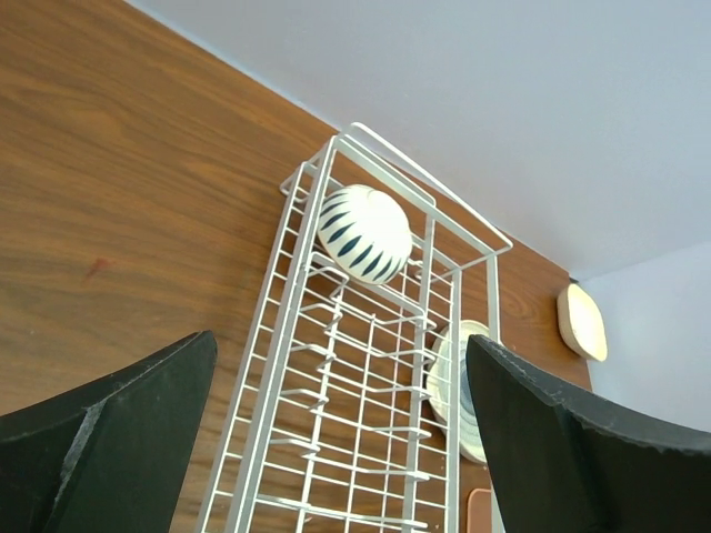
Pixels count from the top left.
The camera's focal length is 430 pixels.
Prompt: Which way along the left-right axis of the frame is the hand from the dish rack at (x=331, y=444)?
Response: Right.

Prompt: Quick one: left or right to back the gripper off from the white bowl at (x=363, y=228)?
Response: Left.

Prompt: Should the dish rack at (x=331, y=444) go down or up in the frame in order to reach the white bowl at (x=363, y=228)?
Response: Up.

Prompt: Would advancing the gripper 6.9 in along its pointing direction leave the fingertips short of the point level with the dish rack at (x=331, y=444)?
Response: No.

